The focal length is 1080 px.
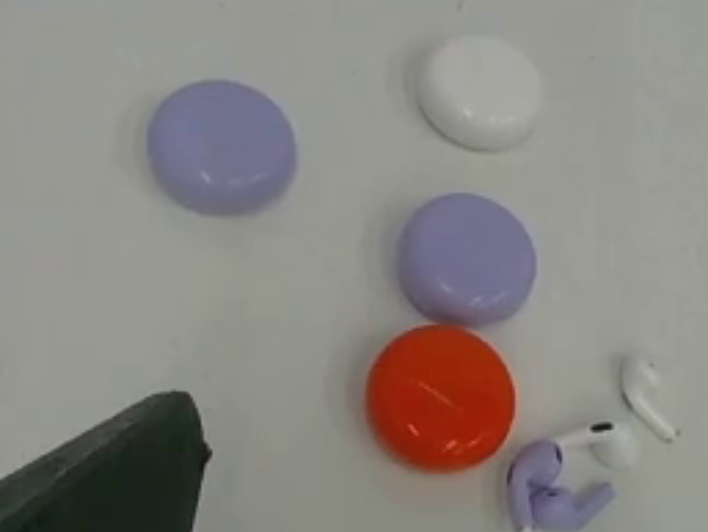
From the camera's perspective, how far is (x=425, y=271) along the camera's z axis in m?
0.36

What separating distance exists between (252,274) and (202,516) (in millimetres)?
84

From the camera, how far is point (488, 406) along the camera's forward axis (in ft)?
1.13

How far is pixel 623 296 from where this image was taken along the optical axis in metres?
0.39

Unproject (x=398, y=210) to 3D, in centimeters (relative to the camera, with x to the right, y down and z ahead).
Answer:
(1.7, -2.0, 39.5)

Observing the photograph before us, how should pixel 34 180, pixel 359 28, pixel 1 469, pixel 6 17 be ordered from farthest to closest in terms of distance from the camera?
1. pixel 359 28
2. pixel 6 17
3. pixel 34 180
4. pixel 1 469

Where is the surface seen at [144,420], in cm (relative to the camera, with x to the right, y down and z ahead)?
(-2.5, 1.9, 13.6)

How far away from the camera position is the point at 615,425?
0.36 metres

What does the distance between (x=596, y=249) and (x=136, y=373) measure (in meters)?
0.17

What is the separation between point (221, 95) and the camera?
15.05 inches

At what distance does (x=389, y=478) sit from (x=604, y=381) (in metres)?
0.09

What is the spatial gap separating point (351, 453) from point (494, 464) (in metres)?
0.05

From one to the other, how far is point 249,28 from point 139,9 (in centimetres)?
4.0

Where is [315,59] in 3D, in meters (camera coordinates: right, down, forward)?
(-0.014, -0.079, 0.422)

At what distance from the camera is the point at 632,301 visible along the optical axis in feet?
1.29

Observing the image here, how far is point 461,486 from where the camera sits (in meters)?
0.35

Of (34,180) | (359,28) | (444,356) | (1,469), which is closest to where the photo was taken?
(1,469)

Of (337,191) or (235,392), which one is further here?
(337,191)

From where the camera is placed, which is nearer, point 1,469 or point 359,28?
point 1,469

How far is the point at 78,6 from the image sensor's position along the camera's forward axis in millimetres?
413

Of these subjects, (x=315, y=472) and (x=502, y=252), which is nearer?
(x=315, y=472)

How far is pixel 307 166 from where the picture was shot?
0.40 metres

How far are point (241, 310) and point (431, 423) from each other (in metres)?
0.07
